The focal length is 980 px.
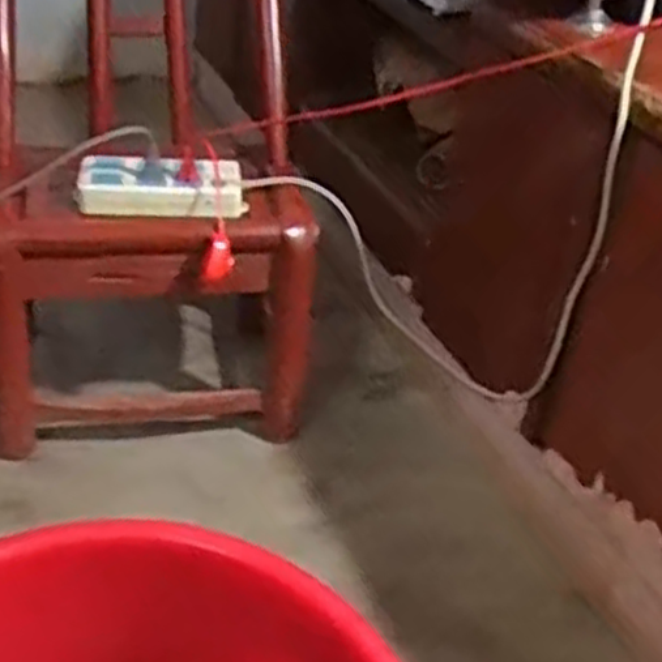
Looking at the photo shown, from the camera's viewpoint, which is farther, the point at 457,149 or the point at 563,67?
the point at 457,149

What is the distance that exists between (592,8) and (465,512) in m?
0.613

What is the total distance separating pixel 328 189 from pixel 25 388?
1.495ft

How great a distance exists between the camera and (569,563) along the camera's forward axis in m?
1.164

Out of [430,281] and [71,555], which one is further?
[430,281]

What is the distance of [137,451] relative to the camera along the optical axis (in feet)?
4.059

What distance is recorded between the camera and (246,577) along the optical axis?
0.617 meters

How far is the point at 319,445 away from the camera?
1267 millimetres

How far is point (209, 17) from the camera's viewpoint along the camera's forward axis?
2128mm

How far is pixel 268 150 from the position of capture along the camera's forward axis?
1224mm

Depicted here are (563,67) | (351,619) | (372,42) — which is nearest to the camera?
(351,619)

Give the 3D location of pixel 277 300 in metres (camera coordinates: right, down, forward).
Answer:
(-0.064, -0.036, 1.179)

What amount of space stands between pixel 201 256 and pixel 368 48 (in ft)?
1.760

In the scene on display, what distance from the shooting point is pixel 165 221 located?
112.1 cm

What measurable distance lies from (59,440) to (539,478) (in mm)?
598

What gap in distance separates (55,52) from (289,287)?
99.8 centimetres

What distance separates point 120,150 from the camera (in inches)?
45.52

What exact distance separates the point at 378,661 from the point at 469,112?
2.864 ft

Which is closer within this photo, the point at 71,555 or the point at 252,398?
the point at 71,555

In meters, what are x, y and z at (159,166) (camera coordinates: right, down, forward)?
(-0.198, -0.191, 1.134)

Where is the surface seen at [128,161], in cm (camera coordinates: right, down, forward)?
(-24.2, -20.3, 117.0)

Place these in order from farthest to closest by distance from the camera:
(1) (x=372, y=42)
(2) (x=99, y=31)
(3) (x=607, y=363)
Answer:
1. (1) (x=372, y=42)
2. (2) (x=99, y=31)
3. (3) (x=607, y=363)

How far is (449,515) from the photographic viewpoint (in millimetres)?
1231
